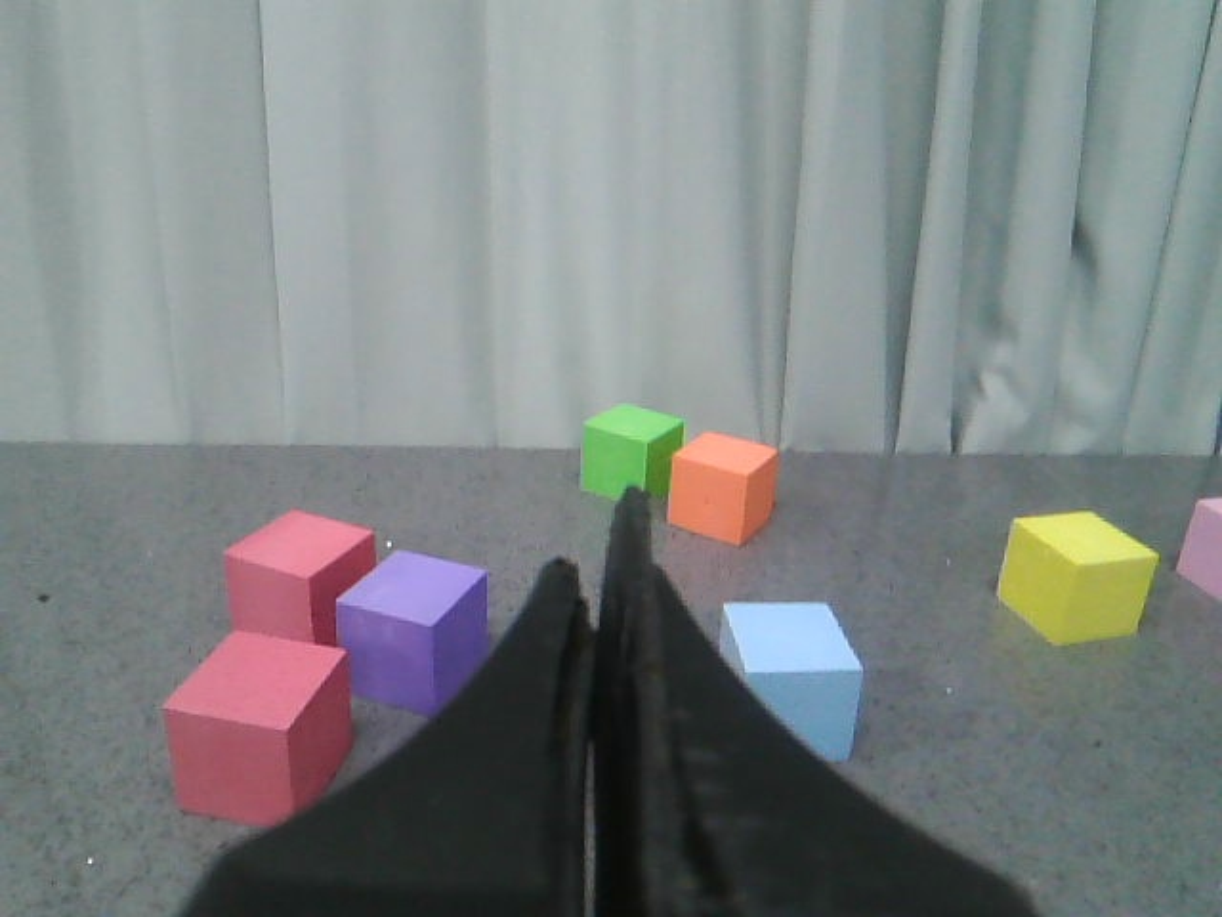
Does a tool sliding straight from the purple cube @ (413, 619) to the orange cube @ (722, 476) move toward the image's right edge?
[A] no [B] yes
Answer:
B
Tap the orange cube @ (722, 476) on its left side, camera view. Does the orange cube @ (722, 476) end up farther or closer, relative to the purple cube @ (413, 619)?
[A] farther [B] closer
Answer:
A
